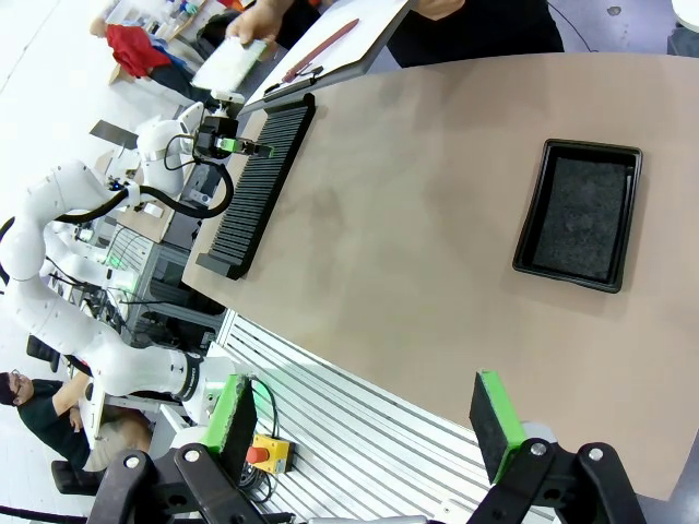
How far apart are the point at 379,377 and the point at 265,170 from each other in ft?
1.92

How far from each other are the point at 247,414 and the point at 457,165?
55.3 cm

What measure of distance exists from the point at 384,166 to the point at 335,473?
0.61 metres

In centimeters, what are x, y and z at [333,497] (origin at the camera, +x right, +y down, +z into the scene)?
(-3.5, 46.5, 70.8)

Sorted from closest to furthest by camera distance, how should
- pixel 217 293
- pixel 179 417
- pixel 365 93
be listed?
pixel 365 93, pixel 217 293, pixel 179 417

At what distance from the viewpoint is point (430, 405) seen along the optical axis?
0.50m

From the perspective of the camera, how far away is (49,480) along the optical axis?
7.229 ft

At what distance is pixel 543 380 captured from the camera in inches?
16.30

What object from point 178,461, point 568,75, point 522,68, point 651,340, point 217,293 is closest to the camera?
point 178,461

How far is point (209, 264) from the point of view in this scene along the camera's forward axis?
898mm

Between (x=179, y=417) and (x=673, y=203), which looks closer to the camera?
(x=673, y=203)

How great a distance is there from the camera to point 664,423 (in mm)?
303

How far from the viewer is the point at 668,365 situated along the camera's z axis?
320 mm

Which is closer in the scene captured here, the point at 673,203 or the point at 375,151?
the point at 673,203

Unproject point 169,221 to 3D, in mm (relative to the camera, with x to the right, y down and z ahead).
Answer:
(-881, -234, 1767)

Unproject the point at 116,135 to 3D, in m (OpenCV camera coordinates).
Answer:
(-1.332, -0.757, 1.867)

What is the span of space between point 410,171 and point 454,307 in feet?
0.84

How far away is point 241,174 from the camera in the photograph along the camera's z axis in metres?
1.00

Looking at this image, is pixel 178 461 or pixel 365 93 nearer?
pixel 178 461

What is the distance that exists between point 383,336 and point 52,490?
3.38m

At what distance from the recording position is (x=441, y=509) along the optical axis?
565 millimetres

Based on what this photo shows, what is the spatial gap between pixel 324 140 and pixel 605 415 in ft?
2.44

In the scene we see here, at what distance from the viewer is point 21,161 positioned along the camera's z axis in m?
3.13
